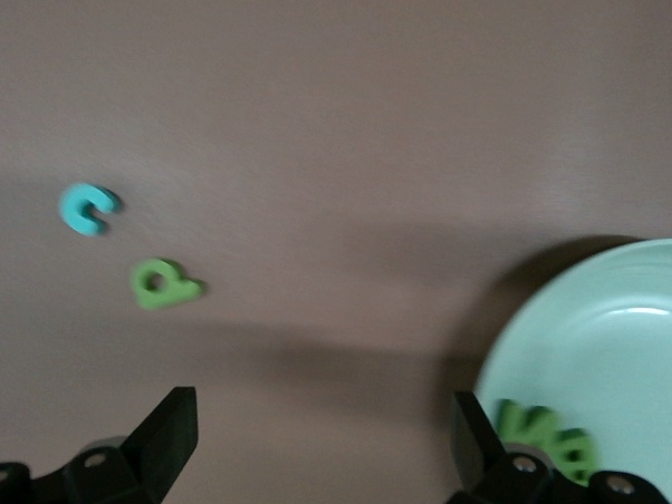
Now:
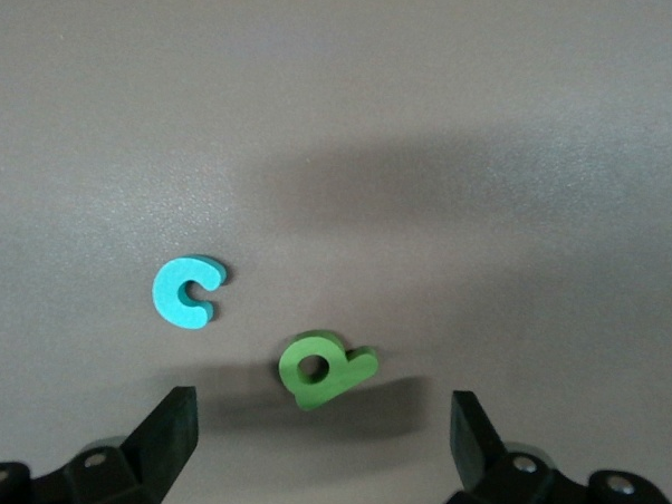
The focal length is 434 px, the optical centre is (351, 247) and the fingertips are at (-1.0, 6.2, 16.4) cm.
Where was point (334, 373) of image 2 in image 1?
[168, 289]
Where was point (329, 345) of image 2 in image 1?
[170, 269]
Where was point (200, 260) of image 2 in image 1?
[99, 190]
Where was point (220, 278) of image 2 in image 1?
[111, 206]
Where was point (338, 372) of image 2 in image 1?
[172, 290]
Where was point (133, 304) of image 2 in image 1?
[46, 206]
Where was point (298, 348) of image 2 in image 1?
[147, 266]
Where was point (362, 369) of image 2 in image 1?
[189, 292]
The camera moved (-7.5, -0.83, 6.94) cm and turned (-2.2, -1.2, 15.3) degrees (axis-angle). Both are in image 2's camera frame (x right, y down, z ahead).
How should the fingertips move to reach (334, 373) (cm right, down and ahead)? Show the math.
Match in image 1: (168, 289)
Lens distortion: small
Without the rotation = (168, 289) rotated by (2.2, 1.2, -15.3) degrees = (194, 317)
Parallax in x = 194 − 334 = -140 px
Pixels from centre = 194 − 351 = -157 px
Depth = (focal length × move right − pixels from centre × move ahead) / parallax = (434 × (-7.5) − (-157) × 6.94) / (-140) = (-3255 − (-1089.58)) / (-140) = -2165.42 / (-140) = 15.5 cm
Right of the camera = (x − centre x) × depth / focal length = (334 − 351) × 15.5 / 434 = -0.6 cm
Down from the camera = (y − centre y) × depth / focal length = (373 − 247) × 15.5 / 434 = 4.5 cm
Offset = (right, down, depth) − fingertips = (-0.6, 4.5, 15.5) − (-1.0, 6.2, 16.4) = (0.4, -1.7, -0.9) cm
Would the fingertips close on that exact spot? maybe
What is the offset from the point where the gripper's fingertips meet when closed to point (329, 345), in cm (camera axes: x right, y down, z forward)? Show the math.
Match in image 1: (170, 269)
Lens distortion: small
Without the rotation = (170, 269) rotated by (2.2, 1.2, -15.3) degrees = (191, 298)
Parallax in x = 191 − 329 = -138 px
Pixels from centre = 191 − 351 = -160 px
Depth = (focal length × move right − pixels from centre × move ahead) / parallax = (434 × (-7.5) − (-160) × 6.94) / (-138) = (-3255 − (-1110.4)) / (-138) = -2144.6 / (-138) = 15.5 cm
Right of the camera = (x − centre x) × depth / focal length = (329 − 351) × 15.5 / 434 = -0.8 cm
Down from the camera = (y − centre y) × depth / focal length = (345 − 247) × 15.5 / 434 = 3.5 cm
Offset = (right, down, depth) − fingertips = (-0.8, 3.5, 15.5) − (-1.0, 6.2, 16.4) = (0.2, -2.7, -0.9) cm
Would the fingertips close on that exact spot? no
